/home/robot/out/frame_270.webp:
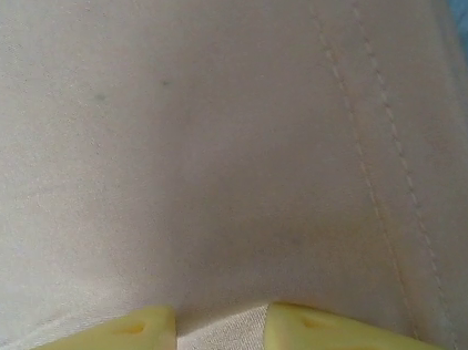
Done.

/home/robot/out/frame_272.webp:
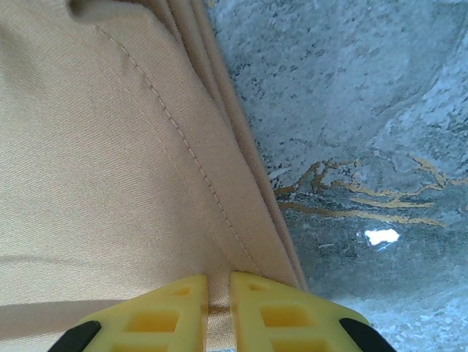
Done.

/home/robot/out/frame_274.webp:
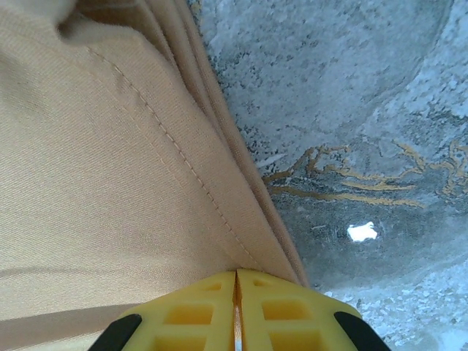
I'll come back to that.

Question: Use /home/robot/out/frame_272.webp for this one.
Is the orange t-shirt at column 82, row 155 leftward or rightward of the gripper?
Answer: Left.

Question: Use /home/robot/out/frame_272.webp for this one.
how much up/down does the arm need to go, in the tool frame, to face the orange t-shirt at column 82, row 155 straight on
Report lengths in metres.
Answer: Up 0.040 meters.

